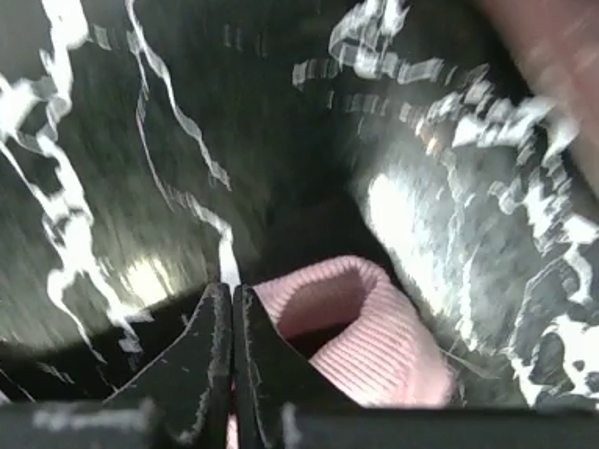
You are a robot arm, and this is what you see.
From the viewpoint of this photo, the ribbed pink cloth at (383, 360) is 6 inches away.
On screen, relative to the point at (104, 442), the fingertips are higher.
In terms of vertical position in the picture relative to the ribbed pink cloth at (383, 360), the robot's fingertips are further up.
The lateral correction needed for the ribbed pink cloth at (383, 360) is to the right.
